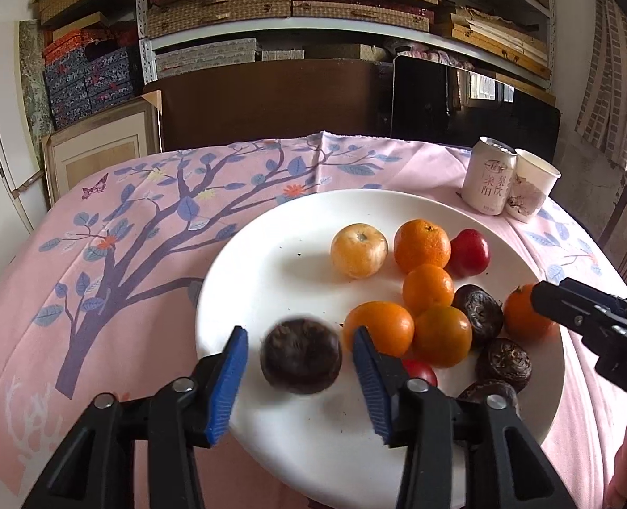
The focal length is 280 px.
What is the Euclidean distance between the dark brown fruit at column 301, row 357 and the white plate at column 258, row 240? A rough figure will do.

5 inches

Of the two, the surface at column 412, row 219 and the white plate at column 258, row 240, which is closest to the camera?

The white plate at column 258, row 240

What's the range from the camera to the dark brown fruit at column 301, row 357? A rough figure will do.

4 inches

